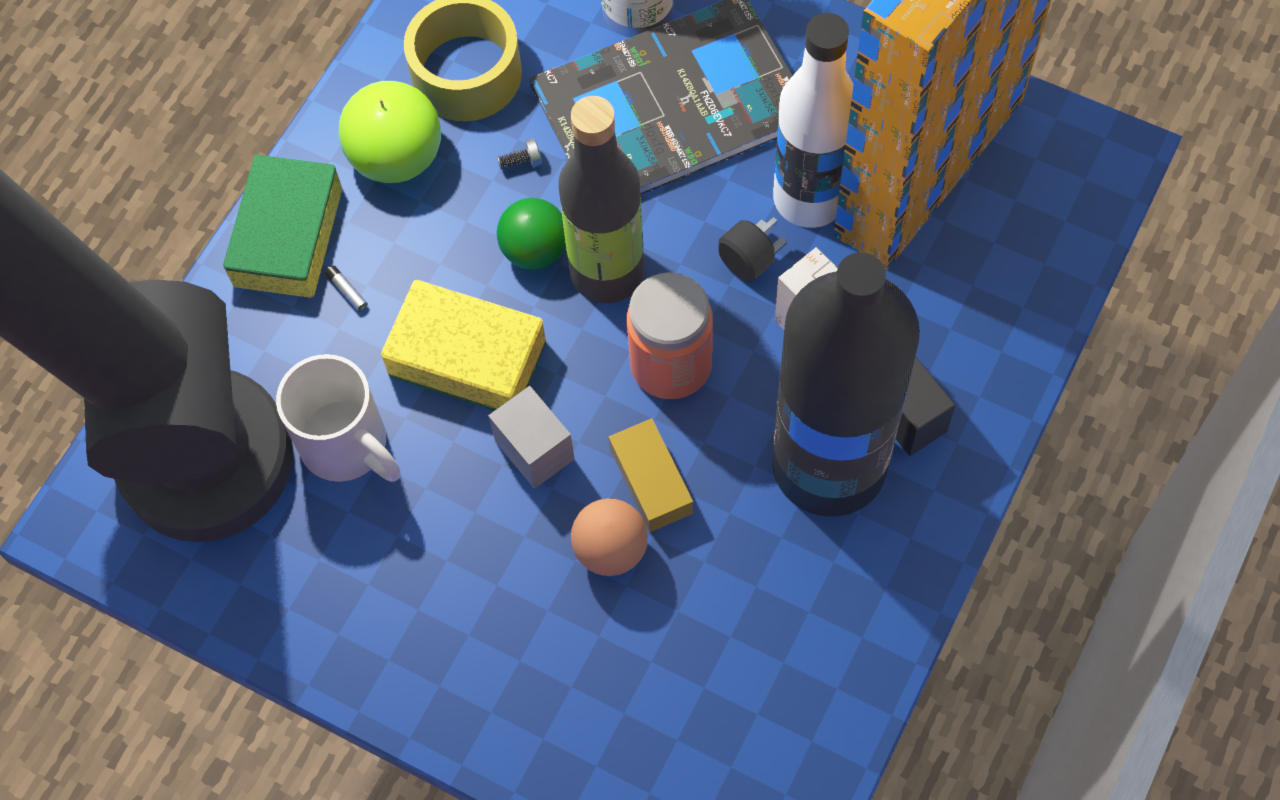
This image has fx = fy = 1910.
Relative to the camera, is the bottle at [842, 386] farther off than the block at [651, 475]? no
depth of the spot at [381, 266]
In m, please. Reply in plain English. The depth of the spot at [381, 266] is 1.54 m.
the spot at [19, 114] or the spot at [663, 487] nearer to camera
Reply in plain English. The nearer to the camera, of the spot at [19, 114] and the spot at [663, 487], is the spot at [663, 487].
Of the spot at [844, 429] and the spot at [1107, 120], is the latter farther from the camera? yes
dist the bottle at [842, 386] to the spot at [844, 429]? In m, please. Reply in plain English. The actual distance between the bottle at [842, 386] and the spot at [844, 429] is close to 0.07 m.
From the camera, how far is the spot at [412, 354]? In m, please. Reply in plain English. The spot at [412, 354] lies at roughly 1.46 m from the camera.
